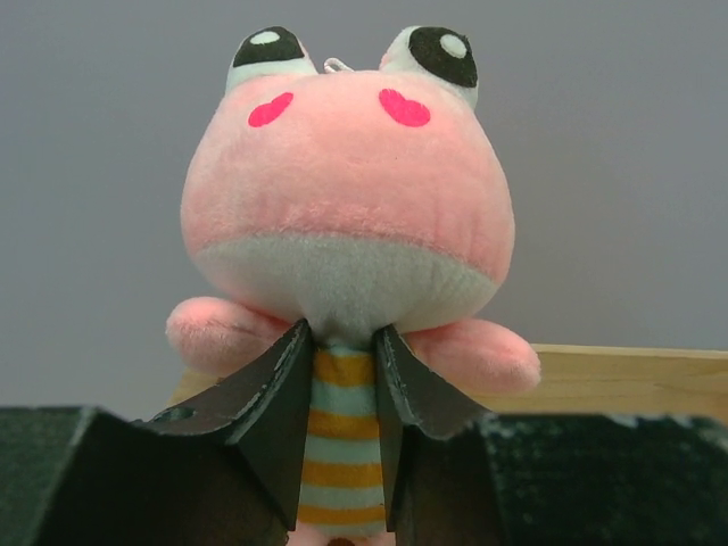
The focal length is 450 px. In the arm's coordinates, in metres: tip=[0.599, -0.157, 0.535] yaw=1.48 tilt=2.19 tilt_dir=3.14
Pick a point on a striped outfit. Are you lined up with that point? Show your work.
Striped outfit: pixel (342, 494)
Going straight down, the gripper lands at: (346, 329)
Error right in the picture: about 0.005 m
Error up in the picture: about -0.029 m
Picture right, in the arm's axes = (cos(yaw), sin(yaw)) = (cos(1.48), sin(1.48)) = (0.091, 0.996)
Picture up, in the arm's axes = (-sin(yaw), cos(yaw)) = (-0.996, 0.091)
Move = error right * picture right + error up * picture up = 0.005 * (0.091, 0.996) + (-0.029) * (-0.996, 0.091) = (0.029, 0.002) m
Target = tip + move = (0.599, -0.157) + (0.029, 0.002) = (0.628, -0.155) m
Distance to move = sqrt(0.029^2 + 0.002^2) = 0.029 m
Lined up (within 0.02 m)? 0.029 >= 0.02, so no
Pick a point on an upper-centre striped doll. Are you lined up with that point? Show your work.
Upper-centre striped doll: pixel (347, 199)
Going straight down, the gripper lands at: (346, 329)
Error right in the picture: about -0.004 m
Error up in the picture: about -0.018 m, ignoring height (the point only appears above the landing spot because of the viewpoint)
Picture right, in the arm's axes = (cos(yaw), sin(yaw)) = (cos(1.48), sin(1.48)) = (0.091, 0.996)
Picture up, in the arm's axes = (-sin(yaw), cos(yaw)) = (-0.996, 0.091)
Move = error right * picture right + error up * picture up = -0.004 * (0.091, 0.996) + (-0.018) * (-0.996, 0.091) = (0.018, -0.006) m
Target = tip + move = (0.599, -0.157) + (0.018, -0.006) = (0.617, -0.163) m
Distance to move = sqrt(0.018^2 + (-0.006)^2) = 0.019 m
Lined up (within 0.02 m)? 0.019 < 0.02, so yes
